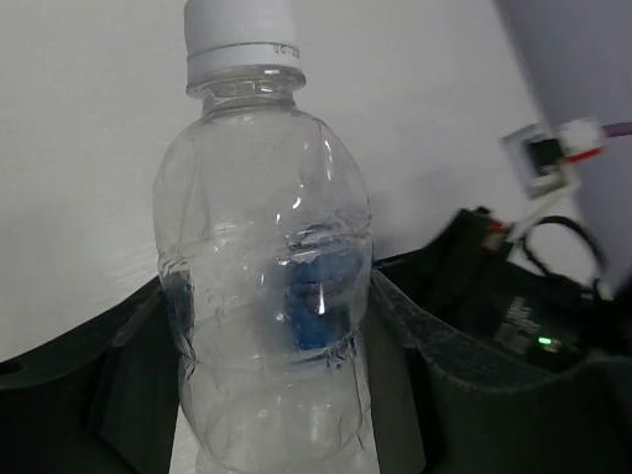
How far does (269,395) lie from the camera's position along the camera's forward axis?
0.119m

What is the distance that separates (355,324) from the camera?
127 mm

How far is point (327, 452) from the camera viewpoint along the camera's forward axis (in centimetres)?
12.5

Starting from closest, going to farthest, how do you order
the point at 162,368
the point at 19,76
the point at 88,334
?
1. the point at 88,334
2. the point at 162,368
3. the point at 19,76

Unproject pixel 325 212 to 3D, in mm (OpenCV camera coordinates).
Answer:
(2, -6, 120)

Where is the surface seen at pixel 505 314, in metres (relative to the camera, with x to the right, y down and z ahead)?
(0.104, 0.043, 0.270)

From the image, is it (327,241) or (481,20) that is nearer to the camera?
(327,241)

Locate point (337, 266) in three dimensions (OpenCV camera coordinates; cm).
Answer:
(0.5, 0.7, 12.0)

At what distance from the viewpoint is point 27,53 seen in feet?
0.992

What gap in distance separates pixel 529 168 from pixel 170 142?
0.777ft

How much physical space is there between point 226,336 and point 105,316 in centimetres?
2.8

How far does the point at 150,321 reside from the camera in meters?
0.104

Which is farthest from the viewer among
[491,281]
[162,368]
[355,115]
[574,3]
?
[574,3]

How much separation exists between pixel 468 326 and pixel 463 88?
0.341 meters

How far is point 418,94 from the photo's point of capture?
0.486 meters

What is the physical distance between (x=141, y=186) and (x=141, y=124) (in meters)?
0.045

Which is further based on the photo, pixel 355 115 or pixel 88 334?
pixel 355 115

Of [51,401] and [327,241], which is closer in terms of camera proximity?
[51,401]

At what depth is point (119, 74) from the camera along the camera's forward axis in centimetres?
33.1

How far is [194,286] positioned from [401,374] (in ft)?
0.174

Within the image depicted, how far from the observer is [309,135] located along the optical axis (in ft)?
0.406

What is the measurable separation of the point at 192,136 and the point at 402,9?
45.3cm

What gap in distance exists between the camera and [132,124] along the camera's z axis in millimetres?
330
